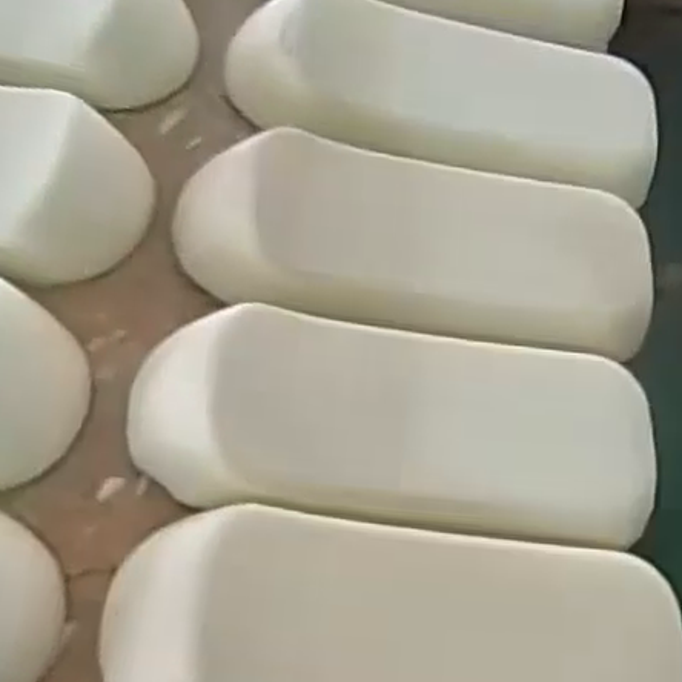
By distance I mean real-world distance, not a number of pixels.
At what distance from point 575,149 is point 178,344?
41.8 cm

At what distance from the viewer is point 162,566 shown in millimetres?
781

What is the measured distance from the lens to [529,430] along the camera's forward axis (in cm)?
89.9

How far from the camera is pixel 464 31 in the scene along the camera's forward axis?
977mm

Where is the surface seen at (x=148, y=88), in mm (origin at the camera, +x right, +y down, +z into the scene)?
(-175, -232, 1001)

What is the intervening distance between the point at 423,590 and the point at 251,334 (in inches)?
9.35

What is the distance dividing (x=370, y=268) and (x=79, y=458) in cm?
28.7

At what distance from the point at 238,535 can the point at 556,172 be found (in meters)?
0.466

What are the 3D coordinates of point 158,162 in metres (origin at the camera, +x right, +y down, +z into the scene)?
(-0.164, -0.163, 0.995)

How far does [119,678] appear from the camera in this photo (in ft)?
2.563

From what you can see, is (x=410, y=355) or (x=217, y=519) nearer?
(x=217, y=519)

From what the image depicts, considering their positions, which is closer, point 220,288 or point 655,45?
point 220,288

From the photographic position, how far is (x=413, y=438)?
89.9 centimetres

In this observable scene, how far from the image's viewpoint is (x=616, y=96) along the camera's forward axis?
3.246ft

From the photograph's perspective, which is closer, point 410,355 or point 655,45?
point 410,355

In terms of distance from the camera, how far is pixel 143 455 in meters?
0.857

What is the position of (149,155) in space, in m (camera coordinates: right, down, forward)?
(-0.171, -0.167, 0.989)

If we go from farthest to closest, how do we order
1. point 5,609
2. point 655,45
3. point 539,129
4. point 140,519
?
point 655,45, point 539,129, point 140,519, point 5,609

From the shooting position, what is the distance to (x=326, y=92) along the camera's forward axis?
1006mm

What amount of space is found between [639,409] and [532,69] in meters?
0.332

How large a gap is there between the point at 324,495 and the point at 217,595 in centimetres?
14.5

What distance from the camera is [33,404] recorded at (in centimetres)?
83.3

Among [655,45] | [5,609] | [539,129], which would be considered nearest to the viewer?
[5,609]
